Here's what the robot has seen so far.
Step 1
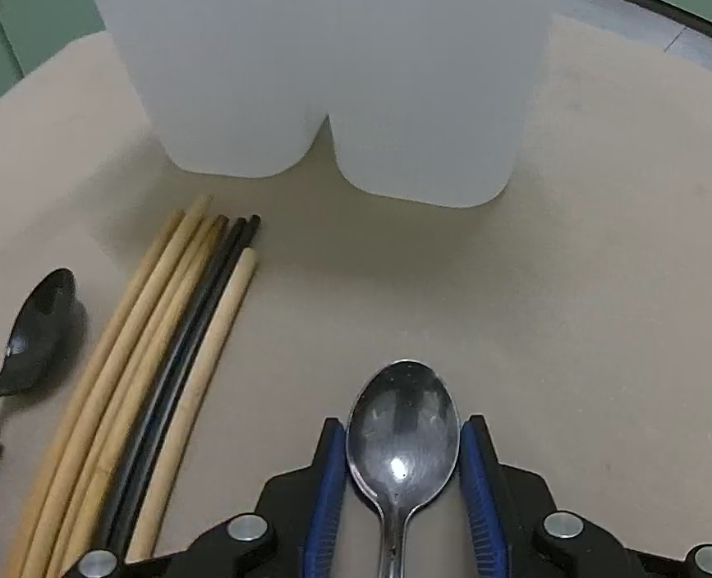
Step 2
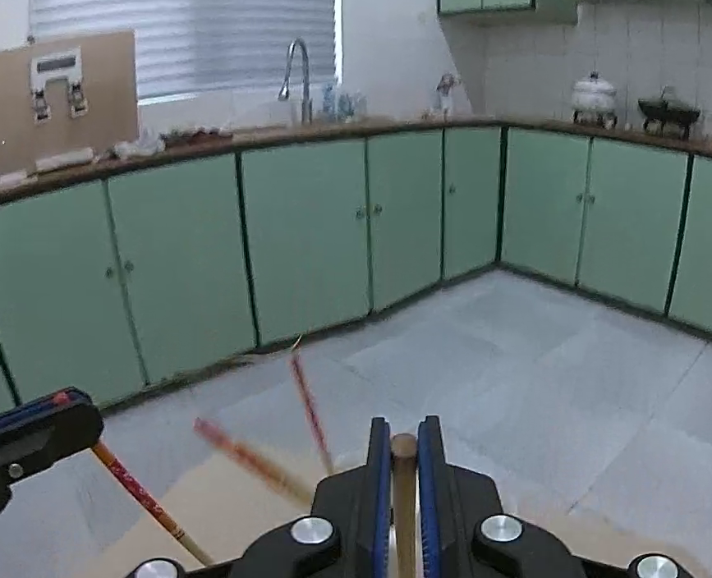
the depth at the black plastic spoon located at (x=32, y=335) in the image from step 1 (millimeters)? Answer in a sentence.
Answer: Seen from the camera, the black plastic spoon located at (x=32, y=335) in the image from step 1 lies at a depth of 145 millimetres.
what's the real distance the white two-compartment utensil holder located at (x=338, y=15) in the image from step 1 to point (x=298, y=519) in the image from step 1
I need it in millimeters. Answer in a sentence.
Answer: The distance of the white two-compartment utensil holder located at (x=338, y=15) in the image from step 1 from point (x=298, y=519) in the image from step 1 is about 121 millimetres.
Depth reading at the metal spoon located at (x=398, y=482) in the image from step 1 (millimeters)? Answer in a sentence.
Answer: The metal spoon located at (x=398, y=482) in the image from step 1 appears at a camera distance of 118 millimetres.
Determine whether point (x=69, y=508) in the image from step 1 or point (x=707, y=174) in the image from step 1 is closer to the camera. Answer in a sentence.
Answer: When point (x=69, y=508) in the image from step 1 and point (x=707, y=174) in the image from step 1 are compared by distance to the camera, the closer is point (x=69, y=508) in the image from step 1.
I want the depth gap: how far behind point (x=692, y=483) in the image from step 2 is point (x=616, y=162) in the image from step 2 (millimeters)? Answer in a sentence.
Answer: The depth of point (x=616, y=162) in the image from step 2 exceeds that of point (x=692, y=483) in the image from step 2 by 833 millimetres.
